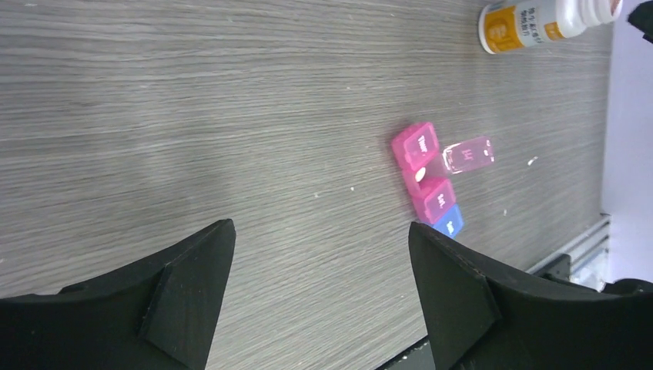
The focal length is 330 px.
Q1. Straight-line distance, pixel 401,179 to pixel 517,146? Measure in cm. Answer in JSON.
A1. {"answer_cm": 21.3}

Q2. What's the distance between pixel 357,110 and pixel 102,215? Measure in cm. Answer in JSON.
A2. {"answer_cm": 18.4}

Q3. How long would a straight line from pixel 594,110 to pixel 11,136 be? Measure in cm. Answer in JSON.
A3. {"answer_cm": 72.9}

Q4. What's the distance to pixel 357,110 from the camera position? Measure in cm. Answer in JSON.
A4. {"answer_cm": 26.3}

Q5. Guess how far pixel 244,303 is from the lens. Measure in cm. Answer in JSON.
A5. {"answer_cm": 22.4}

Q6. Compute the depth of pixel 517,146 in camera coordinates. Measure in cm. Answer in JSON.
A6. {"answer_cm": 41.6}

